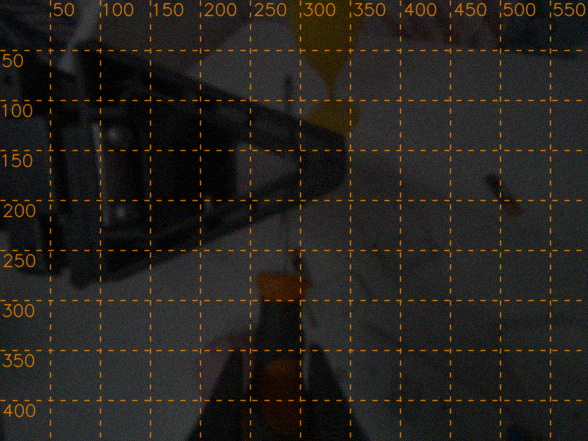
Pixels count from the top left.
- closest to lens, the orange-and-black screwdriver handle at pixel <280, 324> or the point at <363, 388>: orange-and-black screwdriver handle at pixel <280, 324>
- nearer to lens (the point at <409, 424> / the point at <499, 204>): point at <409, 424>
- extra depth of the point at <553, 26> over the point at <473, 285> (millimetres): 124
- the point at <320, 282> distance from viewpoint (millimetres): 242
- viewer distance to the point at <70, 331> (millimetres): 268
